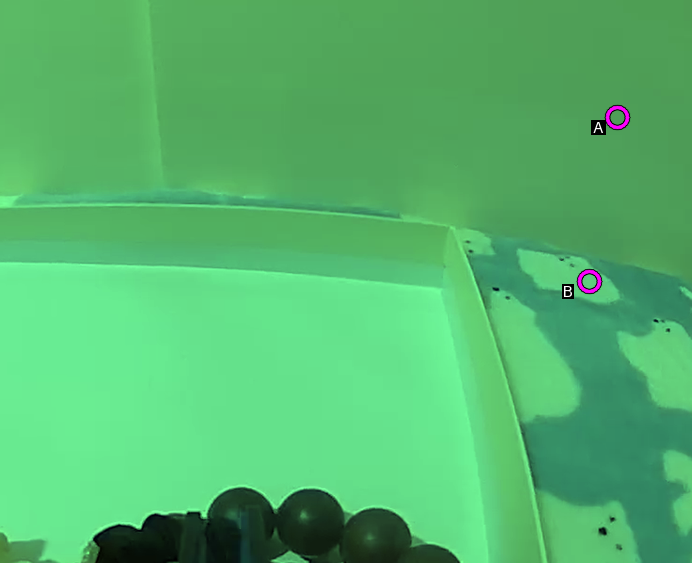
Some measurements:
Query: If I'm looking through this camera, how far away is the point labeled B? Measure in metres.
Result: 0.313 meters.
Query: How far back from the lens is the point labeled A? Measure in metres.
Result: 0.329 meters.
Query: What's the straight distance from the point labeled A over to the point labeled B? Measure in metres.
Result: 0.110 meters.
